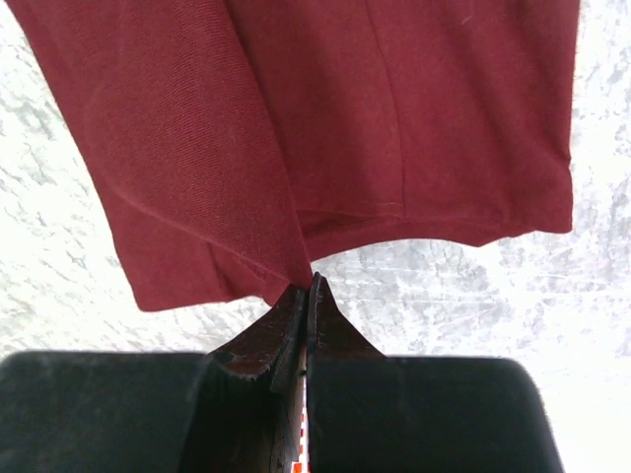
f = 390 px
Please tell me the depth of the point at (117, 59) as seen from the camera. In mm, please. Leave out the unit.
155
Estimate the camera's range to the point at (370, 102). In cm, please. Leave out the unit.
19.7
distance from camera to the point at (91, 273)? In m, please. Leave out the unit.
0.263
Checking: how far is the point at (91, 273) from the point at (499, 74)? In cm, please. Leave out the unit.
27.9
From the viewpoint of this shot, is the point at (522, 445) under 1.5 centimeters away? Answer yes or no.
No
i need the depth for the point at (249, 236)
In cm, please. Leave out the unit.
14.5
